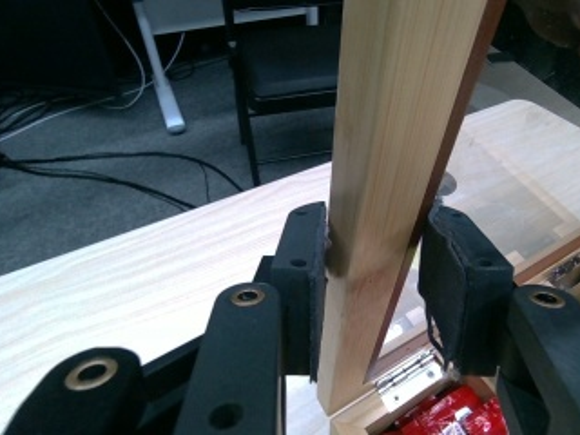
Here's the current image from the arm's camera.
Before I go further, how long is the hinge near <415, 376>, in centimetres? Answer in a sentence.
Along its longest axis, the hinge near <415, 376> measures 3.6 cm.

